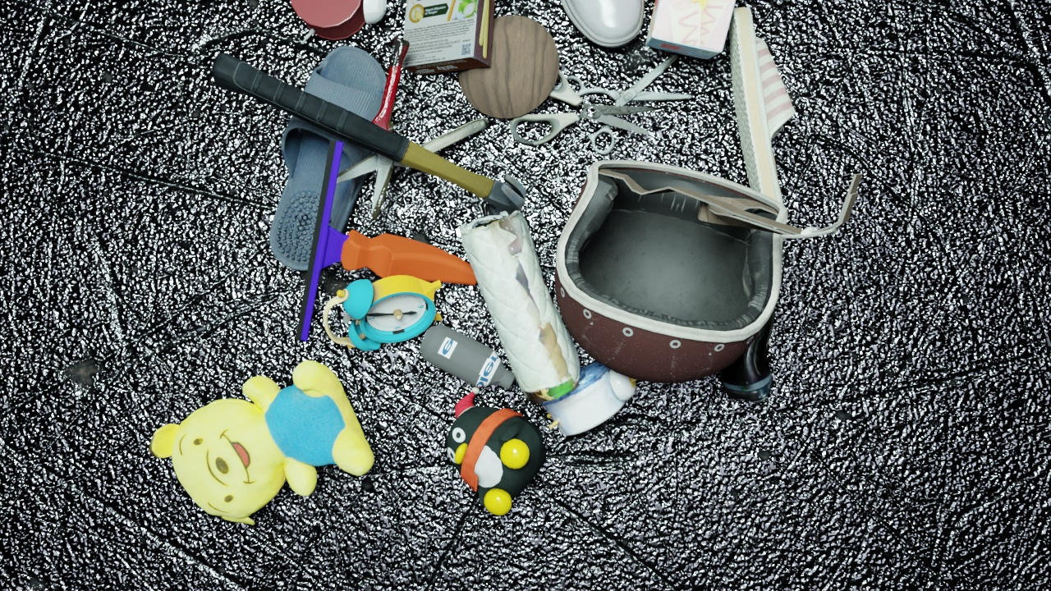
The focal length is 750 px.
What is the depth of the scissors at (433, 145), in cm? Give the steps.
Edges: (471, 121), (375, 218)
Actual size parallel to the image plane ≈ 15.1 cm
Size in the image = sqrt((471 - 375)^2 + (218 - 121)^2) = 136 px
Distance from the camera = focal length * actual size / size in the image = 750 * 15.1 / 136 = 83.3 cm
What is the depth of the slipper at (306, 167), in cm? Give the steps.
Edges: (357, 47), (289, 268)
Actual size parallel to the image plane ≈ 25.8 cm
Size in the image = sqrt((357 - 289)^2 + (268 - 47)^2) = 231 px
Distance from the camera = focal length * actual size / size in the image = 750 * 25.8 / 231 = 83.8 cm
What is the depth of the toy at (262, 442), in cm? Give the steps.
Edges: (180, 483), (352, 405)
Actual size parallel to the image plane ≈ 20.9 cm
Size in the image = sqrt((352 - 180)^2 + (483 - 405)^2) = 189 px
Distance from the camera = focal length * actual size / size in the image = 750 * 20.9 / 189 = 82.9 cm
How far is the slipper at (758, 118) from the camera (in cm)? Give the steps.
Edges: (749, 8), (778, 202)
Actual size parallel to the image plane ≈ 21.2 cm
Size in the image = sqrt((778 - 749)^2 + (202 - 8)^2) = 196 px
Distance from the camera = focal length * actual size / size in the image = 750 * 21.2 / 196 = 81.1 cm
